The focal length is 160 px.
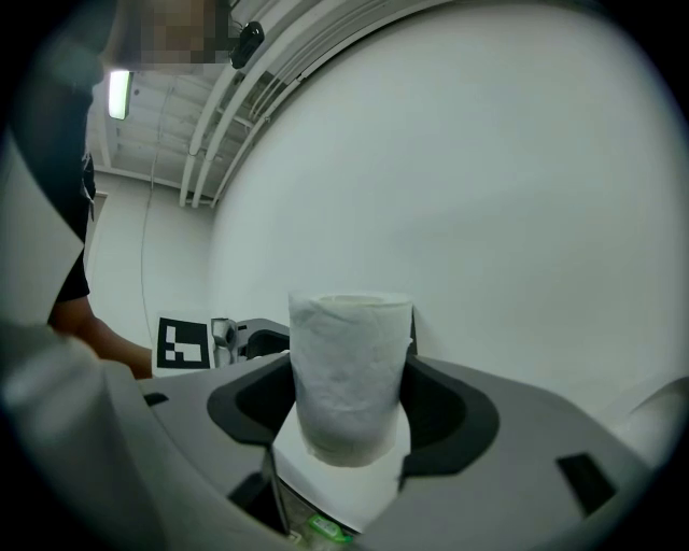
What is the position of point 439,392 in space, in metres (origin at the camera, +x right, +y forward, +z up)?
(0.045, 0.061, -0.056)

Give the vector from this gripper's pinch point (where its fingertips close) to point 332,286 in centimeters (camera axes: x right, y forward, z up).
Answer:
(-2.6, 26.9, 2.5)

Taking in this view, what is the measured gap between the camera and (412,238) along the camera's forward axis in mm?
272

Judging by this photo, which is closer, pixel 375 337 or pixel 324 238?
pixel 375 337

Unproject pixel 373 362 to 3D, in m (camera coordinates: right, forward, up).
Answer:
(0.014, 0.076, -0.045)

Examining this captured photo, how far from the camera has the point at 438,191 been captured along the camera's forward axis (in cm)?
24.6

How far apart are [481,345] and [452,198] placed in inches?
9.43

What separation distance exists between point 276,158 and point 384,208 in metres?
0.758

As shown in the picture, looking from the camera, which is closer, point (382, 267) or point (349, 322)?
point (349, 322)

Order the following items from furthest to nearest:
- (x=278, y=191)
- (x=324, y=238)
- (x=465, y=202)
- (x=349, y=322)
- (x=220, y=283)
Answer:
(x=220, y=283) > (x=278, y=191) > (x=324, y=238) > (x=465, y=202) > (x=349, y=322)

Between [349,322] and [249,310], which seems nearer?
[349,322]

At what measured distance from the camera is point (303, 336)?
0.266 ft

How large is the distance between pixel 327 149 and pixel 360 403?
611 mm

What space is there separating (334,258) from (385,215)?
0.152m

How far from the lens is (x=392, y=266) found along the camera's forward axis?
29.1 centimetres

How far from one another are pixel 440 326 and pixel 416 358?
0.172 metres

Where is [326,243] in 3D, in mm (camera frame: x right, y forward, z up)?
(-49, 400, 78)

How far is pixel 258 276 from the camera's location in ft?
2.064

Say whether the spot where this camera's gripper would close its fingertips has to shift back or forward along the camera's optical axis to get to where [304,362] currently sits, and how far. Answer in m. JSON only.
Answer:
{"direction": "back", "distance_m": 0.025}

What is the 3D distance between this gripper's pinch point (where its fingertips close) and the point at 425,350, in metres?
0.204

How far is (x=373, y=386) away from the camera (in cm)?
8.0

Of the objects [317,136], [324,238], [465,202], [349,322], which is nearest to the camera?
[349,322]

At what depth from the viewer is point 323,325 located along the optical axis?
0.243 ft

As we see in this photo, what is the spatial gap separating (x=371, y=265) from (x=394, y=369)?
24.6 centimetres

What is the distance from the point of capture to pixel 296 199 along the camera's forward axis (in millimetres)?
513

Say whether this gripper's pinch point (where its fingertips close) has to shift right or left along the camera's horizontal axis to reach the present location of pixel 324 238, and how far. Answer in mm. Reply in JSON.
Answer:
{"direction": "left", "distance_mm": 48}

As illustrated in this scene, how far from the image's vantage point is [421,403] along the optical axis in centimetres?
7.4
